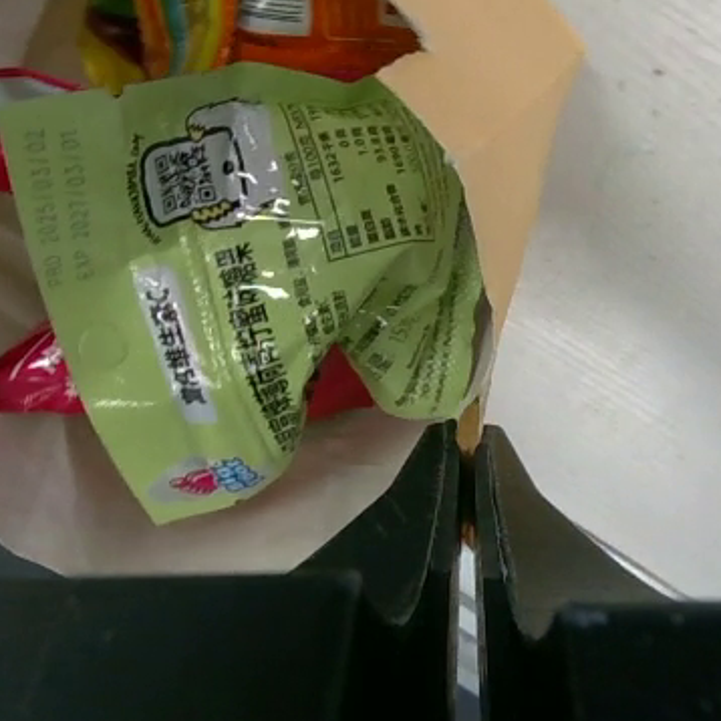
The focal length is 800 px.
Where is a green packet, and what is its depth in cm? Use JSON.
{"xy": [238, 220], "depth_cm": 14.4}
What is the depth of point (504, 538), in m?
0.090
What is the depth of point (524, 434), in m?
0.374
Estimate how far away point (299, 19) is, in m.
0.155
